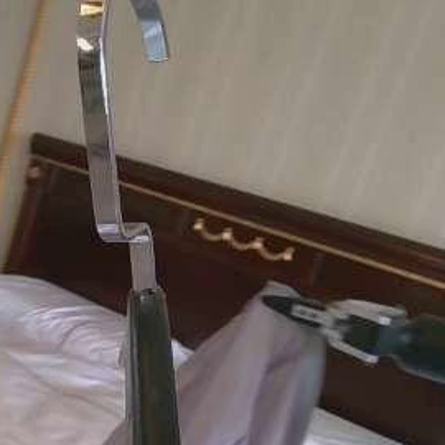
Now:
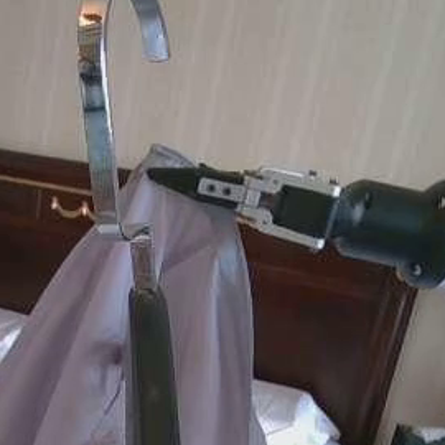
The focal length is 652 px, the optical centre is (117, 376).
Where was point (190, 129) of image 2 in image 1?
[348, 170]
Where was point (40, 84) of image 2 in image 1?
[206, 110]
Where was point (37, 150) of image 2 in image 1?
[191, 172]
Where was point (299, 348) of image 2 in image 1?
[424, 408]
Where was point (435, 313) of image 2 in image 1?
out of view
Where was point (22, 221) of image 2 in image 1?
[164, 237]
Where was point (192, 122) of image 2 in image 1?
[351, 163]
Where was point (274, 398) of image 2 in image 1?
out of view
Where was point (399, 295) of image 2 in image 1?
out of view
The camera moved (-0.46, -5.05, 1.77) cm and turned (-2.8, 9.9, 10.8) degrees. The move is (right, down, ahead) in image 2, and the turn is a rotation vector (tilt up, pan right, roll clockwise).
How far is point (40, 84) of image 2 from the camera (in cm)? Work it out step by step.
In image 1: (206, 110)
Lens distortion: small
Without the rotation = (206, 110) rotated by (2.8, -9.9, -10.8) degrees = (39, 71)
Shift in y = 71 - 84 = -13 px
Pixels from centre = 71 - 376 = -305 px
Depth = (focal length · move down - pixels from centre · move ahead) / shift = (652 · (-5.05) - (-305) · 1.77) / (-13) = (-3292.6 - (-539.85)) / (-13) = -2752.75 / (-13) = 211.8 cm
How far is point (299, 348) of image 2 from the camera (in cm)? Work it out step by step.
In image 1: (424, 408)
Lens distortion: small
Without the rotation = (424, 408) rotated by (2.8, -9.9, -10.8) degrees = (294, 331)
Shift in y = 331 - 348 = -17 px
Pixels from centre = 331 - 376 = -45 px
Depth = (focal length · move down - pixels from centre · move ahead) / shift = (652 · (-5.05) - (-45) · 1.77) / (-17) = (-3292.6 - (-79.65)) / (-17) = -3212.95 / (-17) = 189.0 cm
